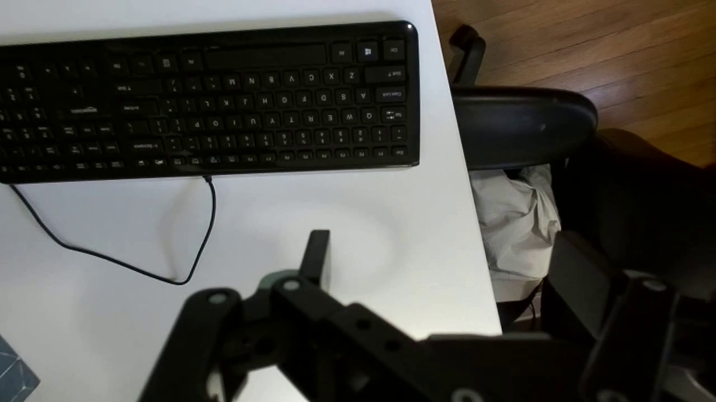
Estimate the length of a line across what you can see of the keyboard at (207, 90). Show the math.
Actual span ≈ 13.7 cm
Edges: (205, 33), (211, 174)
Span in pixels = √((211 − 205)² + (174 − 33)²) = 141 px
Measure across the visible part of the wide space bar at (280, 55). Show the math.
Actual span ≈ 11.1 cm
Edges: (206, 60), (325, 53)
Span in pixels = √((325 − 206)² + (60 − 53)²) = 119 px
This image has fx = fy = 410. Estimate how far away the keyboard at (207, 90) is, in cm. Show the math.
Depth = focal length × actual span / span in pixels = 410 × 13.7 / 141 = 39.8 cm
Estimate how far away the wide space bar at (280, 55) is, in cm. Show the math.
Depth = focal length × actual span / span in pixels = 410 × 11.1 / 119 = 38.2 cm
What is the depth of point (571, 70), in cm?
107.0
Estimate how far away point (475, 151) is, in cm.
48.4
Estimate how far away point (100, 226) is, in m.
0.48
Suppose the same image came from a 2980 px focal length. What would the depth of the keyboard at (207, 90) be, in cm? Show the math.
Depth = focal length × actual span / span in pixels = 2980 × 13.7 / 141 = 289.5 cm
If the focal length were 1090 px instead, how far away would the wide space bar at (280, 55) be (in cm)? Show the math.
Depth = focal length × actual span / span in pixels = 1090 × 11.1 / 119 = 101.7 cm
